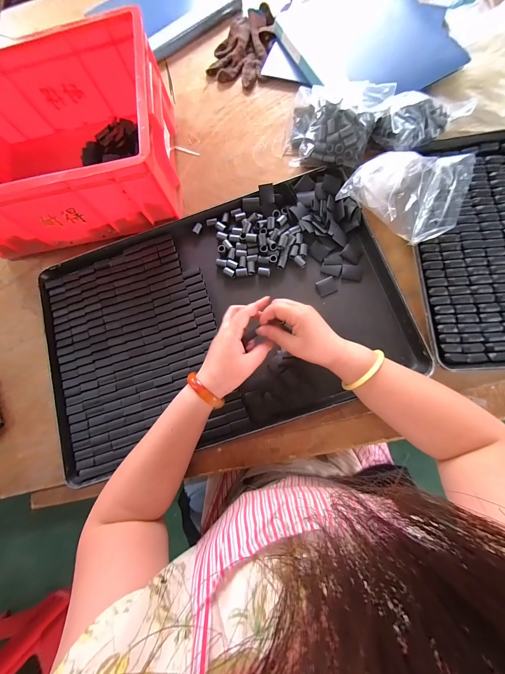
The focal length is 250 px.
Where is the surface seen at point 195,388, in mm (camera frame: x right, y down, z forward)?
(-73, 66, 321)

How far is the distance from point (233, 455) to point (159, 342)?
22.6cm

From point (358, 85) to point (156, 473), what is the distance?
2.259 feet

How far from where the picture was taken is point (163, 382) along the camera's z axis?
1.357ft

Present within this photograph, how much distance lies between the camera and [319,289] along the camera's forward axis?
429 millimetres

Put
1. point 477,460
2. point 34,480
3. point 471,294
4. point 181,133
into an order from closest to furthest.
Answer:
point 477,460, point 471,294, point 34,480, point 181,133

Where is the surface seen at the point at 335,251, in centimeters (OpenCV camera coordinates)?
(14.4, -14.9, 43.6)

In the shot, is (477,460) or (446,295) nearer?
(477,460)

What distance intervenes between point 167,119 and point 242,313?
1.437 ft

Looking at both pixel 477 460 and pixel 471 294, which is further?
pixel 471 294

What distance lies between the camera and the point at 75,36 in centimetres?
43.2

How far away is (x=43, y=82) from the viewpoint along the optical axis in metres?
0.474

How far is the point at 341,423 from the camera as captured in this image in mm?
407

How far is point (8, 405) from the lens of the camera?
0.441 meters

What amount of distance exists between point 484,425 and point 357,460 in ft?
0.748

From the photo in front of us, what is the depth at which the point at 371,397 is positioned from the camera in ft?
1.115

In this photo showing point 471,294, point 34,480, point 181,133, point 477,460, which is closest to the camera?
point 477,460

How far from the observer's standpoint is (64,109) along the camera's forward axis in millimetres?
524

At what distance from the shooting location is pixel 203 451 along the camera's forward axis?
1.362 feet

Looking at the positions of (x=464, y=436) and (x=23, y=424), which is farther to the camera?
(x=23, y=424)

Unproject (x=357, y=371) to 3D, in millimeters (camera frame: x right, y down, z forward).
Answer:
(137, 45, 329)

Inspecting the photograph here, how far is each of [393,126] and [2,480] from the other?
880mm

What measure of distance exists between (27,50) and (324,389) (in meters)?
0.770
